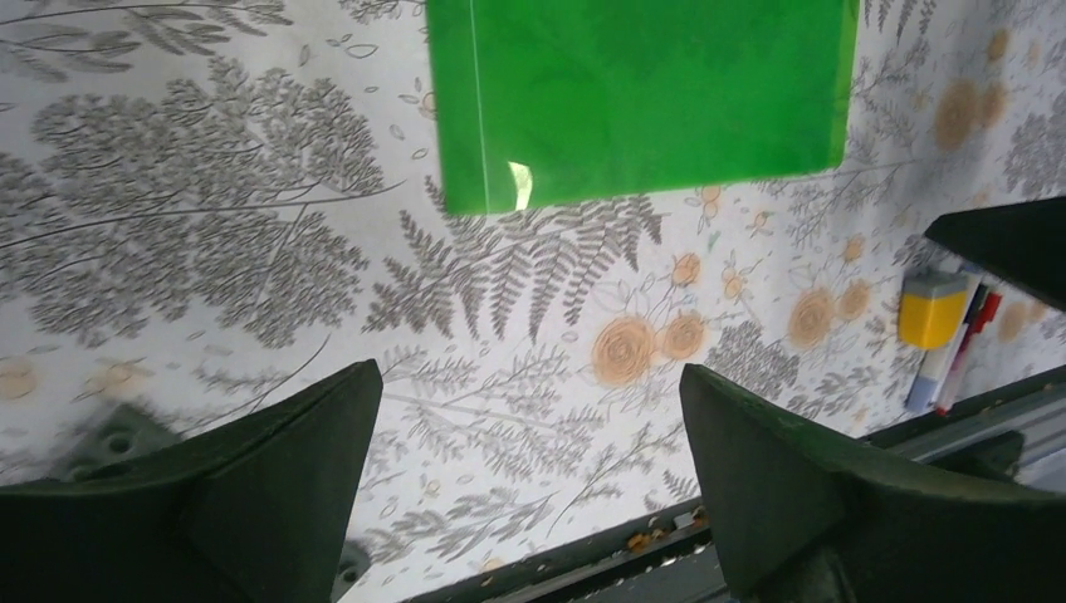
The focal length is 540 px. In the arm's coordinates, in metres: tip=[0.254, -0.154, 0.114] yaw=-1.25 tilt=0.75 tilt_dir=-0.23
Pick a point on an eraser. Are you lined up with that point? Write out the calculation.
Eraser: at (933, 308)
Going straight down, the gripper lands at: (428, 295)
Offset right in the image ≈ 0.349 m
Offset up in the image ≈ -0.039 m
Image right, in the arm's axes = (cos(yaw), sin(yaw)) = (cos(-1.25), sin(-1.25)) = (0.315, -0.949)
Image up, in the arm's axes = (-sin(yaw), cos(yaw)) = (0.949, 0.315)
Move = offset right × image right + offset up × image up = 0.349 × (0.315, -0.949) + (-0.039) × (0.949, 0.315) = (0.073, -0.343) m
Target = tip + move = (0.254, -0.154) + (0.073, -0.343) = (0.327, -0.497) m
Length of the move = √(0.073² + (-0.343)²) = 0.351 m
Lined up (within 0.02 m)? 0.351 ≥ 0.02, so no
